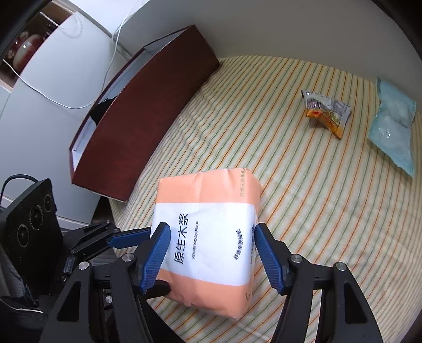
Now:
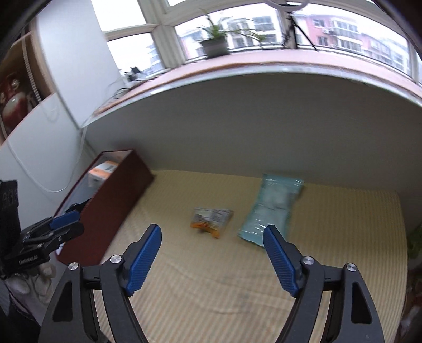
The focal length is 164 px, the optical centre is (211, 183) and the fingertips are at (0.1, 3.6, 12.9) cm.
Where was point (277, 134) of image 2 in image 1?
out of view
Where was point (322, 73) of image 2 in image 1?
out of view
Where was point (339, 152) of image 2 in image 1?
out of view
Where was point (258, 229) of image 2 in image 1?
[387, 142]
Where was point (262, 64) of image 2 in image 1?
out of view
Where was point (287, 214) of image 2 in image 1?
[410, 134]
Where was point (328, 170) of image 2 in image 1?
out of view
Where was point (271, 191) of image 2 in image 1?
[392, 100]
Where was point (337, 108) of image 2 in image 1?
out of view
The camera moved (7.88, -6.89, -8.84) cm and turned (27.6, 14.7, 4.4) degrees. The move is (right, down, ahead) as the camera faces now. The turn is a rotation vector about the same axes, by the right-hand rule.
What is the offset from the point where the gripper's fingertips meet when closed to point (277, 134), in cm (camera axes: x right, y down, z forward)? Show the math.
In image 1: out of view, so can't triangulate
Depth ≈ 21.7 cm
Right of the camera ≈ 9.5 cm
Down from the camera ≈ -7.0 cm
Offset = (right, down, depth) - fingertips = (9.5, -7.0, 21.7) - (0.1, 3.6, 12.9) = (9.4, -10.6, 8.8) cm
Between the fingers? no
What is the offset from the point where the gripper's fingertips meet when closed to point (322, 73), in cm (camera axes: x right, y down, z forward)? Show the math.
In image 1: out of view, so can't triangulate
Depth ≈ 12.4 cm
Right of the camera ≈ 12.8 cm
Down from the camera ≈ -12.8 cm
Offset = (right, down, depth) - fingertips = (12.8, -12.8, 12.4) - (0.1, 3.6, 12.9) = (12.7, -16.4, -0.5) cm
Between the fingers? no
